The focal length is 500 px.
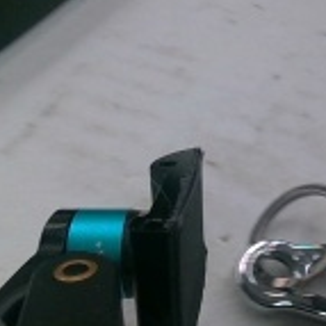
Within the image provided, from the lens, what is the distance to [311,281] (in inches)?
4.88

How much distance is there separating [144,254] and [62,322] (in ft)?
0.062

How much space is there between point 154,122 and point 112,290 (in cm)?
10.9

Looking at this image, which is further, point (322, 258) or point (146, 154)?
point (146, 154)

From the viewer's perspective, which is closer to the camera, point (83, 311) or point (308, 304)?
point (83, 311)

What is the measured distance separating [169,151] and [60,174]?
3.5 cm

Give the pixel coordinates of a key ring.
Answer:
[304, 277]

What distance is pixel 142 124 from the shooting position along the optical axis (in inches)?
6.73

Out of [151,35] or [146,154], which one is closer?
[146,154]

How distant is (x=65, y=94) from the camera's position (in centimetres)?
18.6

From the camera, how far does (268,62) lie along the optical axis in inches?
7.21

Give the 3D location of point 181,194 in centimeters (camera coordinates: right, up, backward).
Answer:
(0.3, -0.5, -8.5)

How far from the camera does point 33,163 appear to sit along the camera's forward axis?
16.6cm

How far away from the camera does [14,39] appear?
208 mm

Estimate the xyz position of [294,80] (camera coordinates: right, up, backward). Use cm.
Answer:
(4.8, 3.0, -17.5)

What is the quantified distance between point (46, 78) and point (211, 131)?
0.221 ft

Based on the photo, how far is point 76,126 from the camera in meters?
0.174

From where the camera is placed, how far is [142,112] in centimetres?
17.4
